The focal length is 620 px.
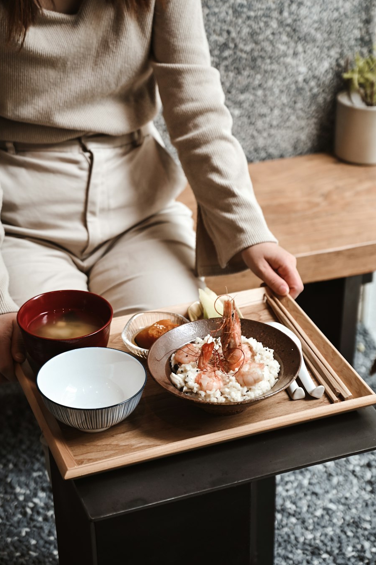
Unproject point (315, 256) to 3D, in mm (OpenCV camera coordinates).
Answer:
(327, -68, 1595)

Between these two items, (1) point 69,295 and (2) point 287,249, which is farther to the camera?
(2) point 287,249

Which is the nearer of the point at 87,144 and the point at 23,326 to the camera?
the point at 23,326

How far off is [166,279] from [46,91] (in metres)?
0.46

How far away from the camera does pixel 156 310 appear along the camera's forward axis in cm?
112

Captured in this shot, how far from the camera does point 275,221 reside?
1.74 m

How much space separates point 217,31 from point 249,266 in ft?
3.07

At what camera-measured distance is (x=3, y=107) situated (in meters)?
1.27

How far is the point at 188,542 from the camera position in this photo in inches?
40.2

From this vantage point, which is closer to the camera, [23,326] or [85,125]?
[23,326]

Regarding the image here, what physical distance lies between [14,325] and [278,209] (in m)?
0.98

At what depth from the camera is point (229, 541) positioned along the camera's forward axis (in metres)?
1.05

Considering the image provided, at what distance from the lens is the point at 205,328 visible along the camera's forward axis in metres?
0.97

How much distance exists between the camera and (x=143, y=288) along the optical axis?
129cm

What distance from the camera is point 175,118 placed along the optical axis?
135 centimetres

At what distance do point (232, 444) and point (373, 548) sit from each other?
0.83 m

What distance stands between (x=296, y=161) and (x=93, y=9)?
1.01 metres

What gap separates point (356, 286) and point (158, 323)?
893mm

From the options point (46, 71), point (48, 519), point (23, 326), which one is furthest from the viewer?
point (48, 519)

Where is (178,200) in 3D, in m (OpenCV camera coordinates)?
(-0.03, -0.25, 1.86)

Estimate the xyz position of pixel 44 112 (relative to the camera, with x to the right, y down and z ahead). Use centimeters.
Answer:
(-29, -35, 128)

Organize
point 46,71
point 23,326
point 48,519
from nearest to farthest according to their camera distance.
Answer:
point 23,326 → point 46,71 → point 48,519

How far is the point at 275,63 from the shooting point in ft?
6.31
